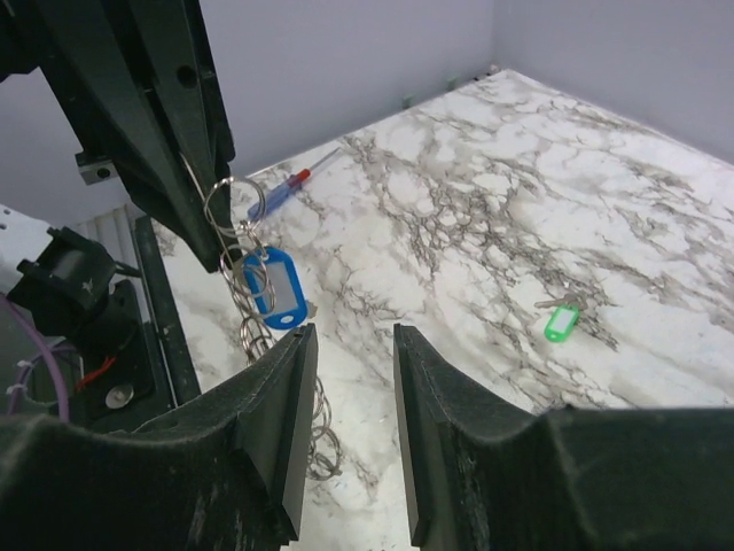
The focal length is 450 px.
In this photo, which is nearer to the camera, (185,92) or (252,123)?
(185,92)

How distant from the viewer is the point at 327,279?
21.85 inches

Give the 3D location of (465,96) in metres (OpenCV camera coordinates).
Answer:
(0.171, -0.329, 0.810)

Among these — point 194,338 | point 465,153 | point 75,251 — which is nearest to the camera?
point 75,251

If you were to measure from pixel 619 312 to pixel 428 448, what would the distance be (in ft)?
1.49

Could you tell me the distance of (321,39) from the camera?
723mm

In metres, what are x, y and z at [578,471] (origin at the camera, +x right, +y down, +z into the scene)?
(0.014, 0.013, 0.030)

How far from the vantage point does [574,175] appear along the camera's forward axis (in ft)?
2.02

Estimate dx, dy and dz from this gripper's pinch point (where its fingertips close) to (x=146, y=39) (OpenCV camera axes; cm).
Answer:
(-8.5, -11.6, 3.1)

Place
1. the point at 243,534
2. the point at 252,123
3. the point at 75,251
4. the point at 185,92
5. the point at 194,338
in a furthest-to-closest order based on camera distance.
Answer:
the point at 252,123 → the point at 194,338 → the point at 75,251 → the point at 185,92 → the point at 243,534

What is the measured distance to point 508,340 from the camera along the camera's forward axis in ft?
1.50

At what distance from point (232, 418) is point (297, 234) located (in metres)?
0.56

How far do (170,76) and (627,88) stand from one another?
0.71 metres

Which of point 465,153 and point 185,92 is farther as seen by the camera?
point 465,153

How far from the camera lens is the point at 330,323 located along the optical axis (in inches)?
20.04

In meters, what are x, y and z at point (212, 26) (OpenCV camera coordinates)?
(-0.226, -0.360, 0.636)

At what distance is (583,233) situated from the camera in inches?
21.27

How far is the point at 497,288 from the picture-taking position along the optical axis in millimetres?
504

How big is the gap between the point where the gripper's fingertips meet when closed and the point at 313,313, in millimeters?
377

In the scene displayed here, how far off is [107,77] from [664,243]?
1.825ft

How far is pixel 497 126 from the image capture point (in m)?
0.73

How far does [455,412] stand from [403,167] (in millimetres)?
645

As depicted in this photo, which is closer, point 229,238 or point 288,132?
point 229,238

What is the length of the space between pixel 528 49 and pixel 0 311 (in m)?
0.94

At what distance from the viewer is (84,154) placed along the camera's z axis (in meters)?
0.23

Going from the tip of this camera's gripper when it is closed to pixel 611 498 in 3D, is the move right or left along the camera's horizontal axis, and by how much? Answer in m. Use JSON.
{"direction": "right", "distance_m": 0.021}

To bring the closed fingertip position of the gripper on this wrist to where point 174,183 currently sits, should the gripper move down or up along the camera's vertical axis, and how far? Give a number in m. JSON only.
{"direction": "up", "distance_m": 0.060}
